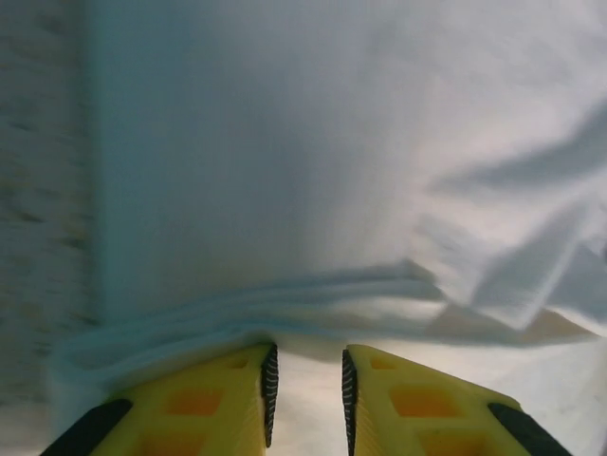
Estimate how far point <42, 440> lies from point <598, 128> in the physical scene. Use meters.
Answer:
0.194 meters.
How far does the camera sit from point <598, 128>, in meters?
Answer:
0.136 meters.
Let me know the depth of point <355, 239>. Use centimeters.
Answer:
10.2 centimeters.
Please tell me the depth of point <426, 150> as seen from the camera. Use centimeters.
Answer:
10.4 centimeters.
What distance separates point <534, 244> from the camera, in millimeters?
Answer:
139 millimeters.
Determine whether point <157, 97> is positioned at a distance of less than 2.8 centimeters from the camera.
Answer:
No.
